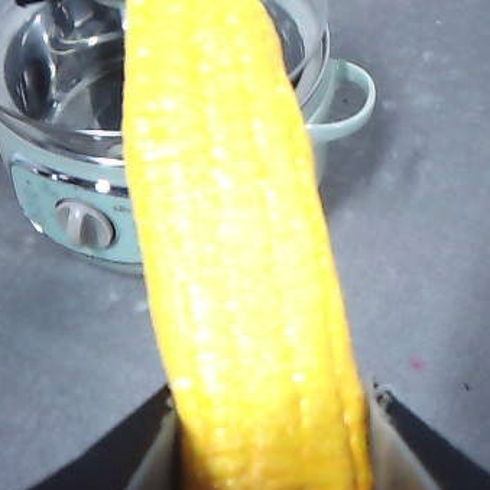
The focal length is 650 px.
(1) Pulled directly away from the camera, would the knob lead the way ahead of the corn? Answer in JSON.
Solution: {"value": "yes"}
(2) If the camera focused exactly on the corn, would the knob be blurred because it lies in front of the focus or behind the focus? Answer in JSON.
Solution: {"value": "behind the focus"}
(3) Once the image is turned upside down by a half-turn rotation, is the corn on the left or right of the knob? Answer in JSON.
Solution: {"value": "left"}
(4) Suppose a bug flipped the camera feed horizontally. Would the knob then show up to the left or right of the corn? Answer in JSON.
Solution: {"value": "right"}
